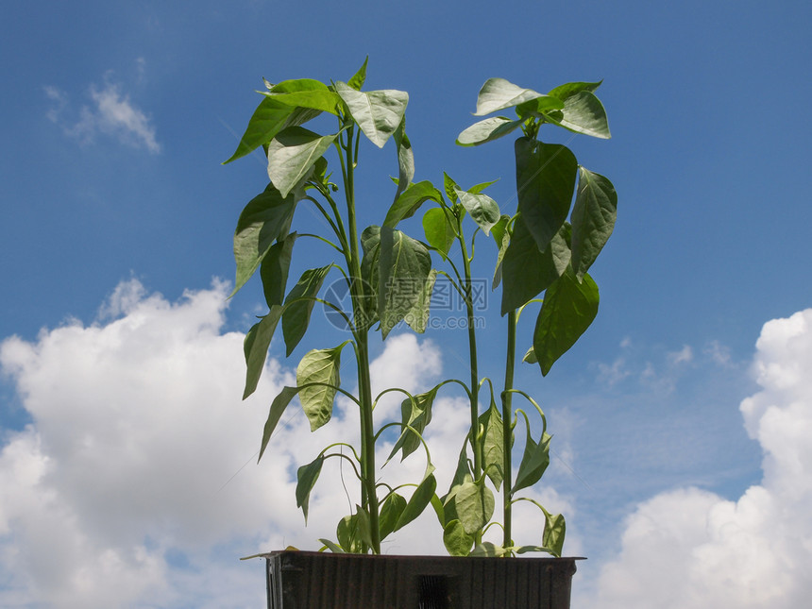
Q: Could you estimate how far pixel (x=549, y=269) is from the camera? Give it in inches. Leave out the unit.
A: 20.3
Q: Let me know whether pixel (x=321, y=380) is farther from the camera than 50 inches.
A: no
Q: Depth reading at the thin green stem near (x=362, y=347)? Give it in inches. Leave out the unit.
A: 21.3
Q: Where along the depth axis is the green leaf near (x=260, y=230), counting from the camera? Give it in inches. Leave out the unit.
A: 20.2
